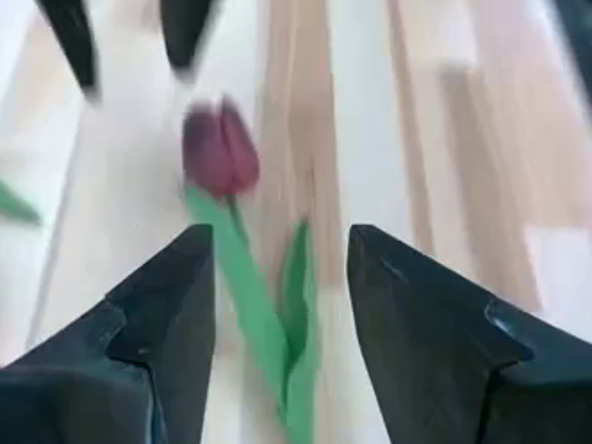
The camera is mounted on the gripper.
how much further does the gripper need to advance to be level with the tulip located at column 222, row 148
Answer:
14.2 cm.
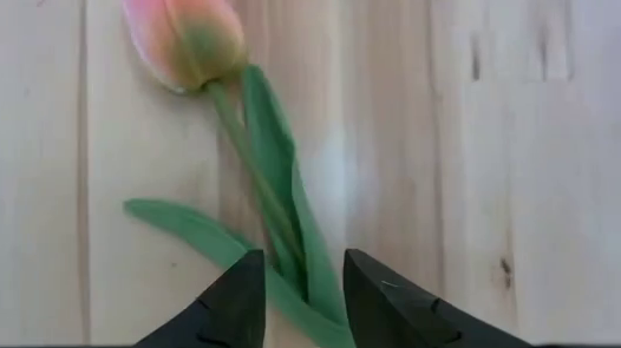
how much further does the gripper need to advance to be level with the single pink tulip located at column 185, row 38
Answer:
2.9 cm.
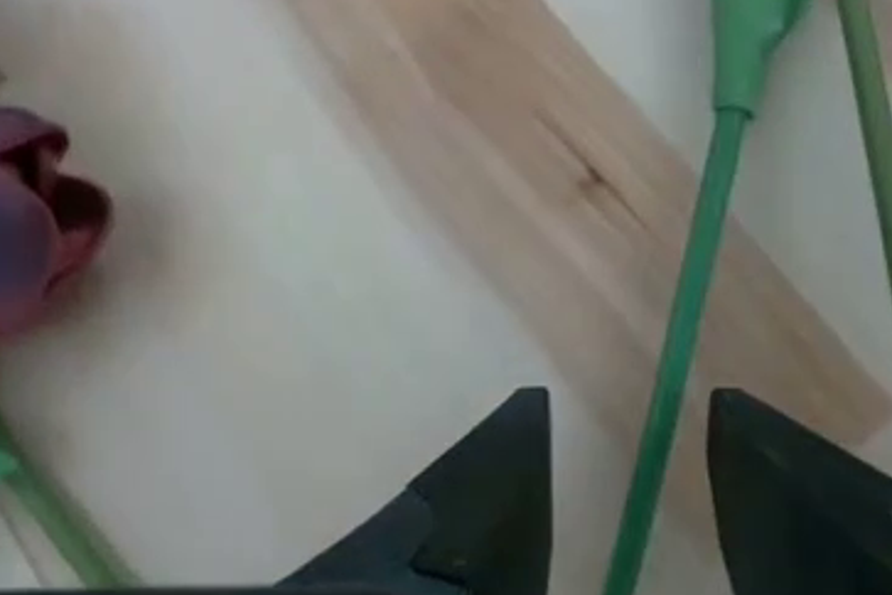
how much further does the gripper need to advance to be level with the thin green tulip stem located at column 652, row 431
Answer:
1.2 cm.
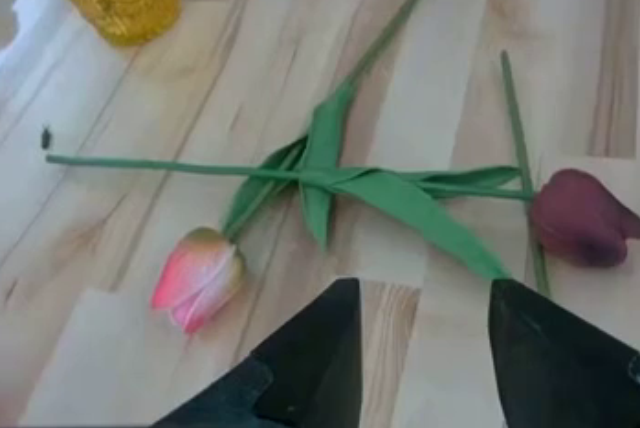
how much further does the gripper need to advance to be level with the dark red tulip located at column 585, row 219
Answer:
13.0 cm.
